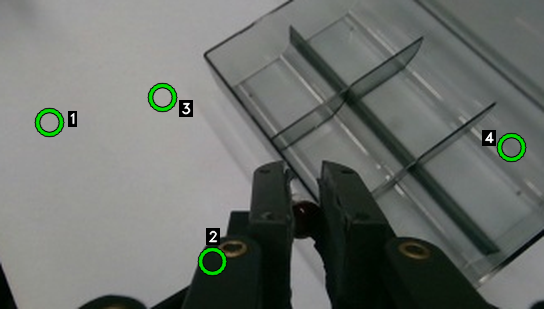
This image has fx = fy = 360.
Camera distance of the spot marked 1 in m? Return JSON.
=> {"answer_m": 0.263}
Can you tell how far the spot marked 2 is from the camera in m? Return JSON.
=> {"answer_m": 0.067}
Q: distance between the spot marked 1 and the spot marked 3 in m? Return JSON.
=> {"answer_m": 0.087}
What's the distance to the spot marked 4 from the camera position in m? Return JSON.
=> {"answer_m": 0.216}
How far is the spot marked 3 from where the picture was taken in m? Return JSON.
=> {"answer_m": 0.260}
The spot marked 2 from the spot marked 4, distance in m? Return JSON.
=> {"answer_m": 0.214}
